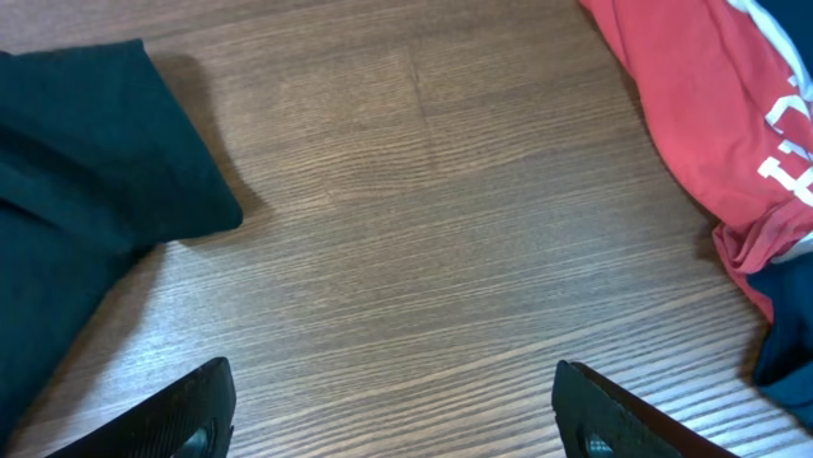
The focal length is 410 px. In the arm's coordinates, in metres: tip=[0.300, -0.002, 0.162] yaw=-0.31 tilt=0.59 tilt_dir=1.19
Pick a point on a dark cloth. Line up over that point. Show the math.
Dark cloth: pixel (783, 370)
Going straight down, the gripper lands at: (390, 325)
Gap right in the picture ≈ 0.248 m
Gap up in the picture ≈ -0.026 m
Picture right, in the arm's axes = (cos(yaw), sin(yaw)) = (cos(-0.31), sin(-0.31)) = (0.952, -0.305)
Picture up, in the arm's axes = (-sin(yaw), cos(yaw)) = (0.305, 0.952)
Move = gap right × picture right + gap up × picture up = 0.248 × (0.952, -0.305) + (-0.026) × (0.305, 0.952) = (0.228, -0.100) m
Goal = tip + move = (0.300, -0.002) + (0.228, -0.100) = (0.528, -0.102) m
Distance to move = √(0.228² + (-0.100)²) = 0.249 m
Lined up before moving (within 0.02 m)? 0.249 ≥ 0.02, so no
